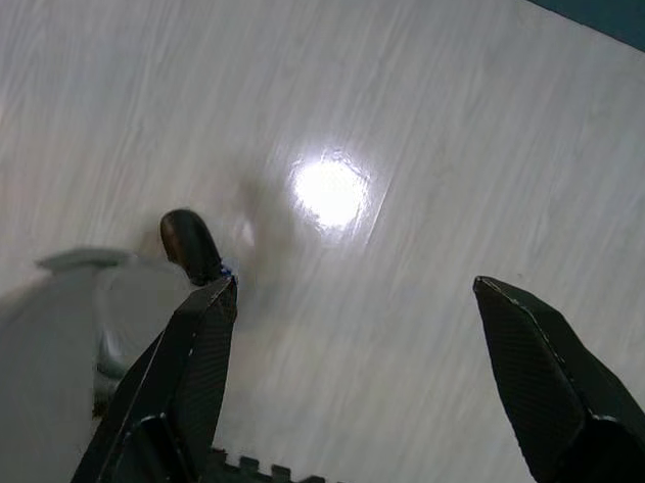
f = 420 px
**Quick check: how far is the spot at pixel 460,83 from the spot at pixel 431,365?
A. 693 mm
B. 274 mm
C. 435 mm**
C

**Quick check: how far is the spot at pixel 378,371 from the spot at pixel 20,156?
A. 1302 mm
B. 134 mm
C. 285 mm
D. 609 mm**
D

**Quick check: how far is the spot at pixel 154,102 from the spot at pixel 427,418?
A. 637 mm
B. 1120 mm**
A

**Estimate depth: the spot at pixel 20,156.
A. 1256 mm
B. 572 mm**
B

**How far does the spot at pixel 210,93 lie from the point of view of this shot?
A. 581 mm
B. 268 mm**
A

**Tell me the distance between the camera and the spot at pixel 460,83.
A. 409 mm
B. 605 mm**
B

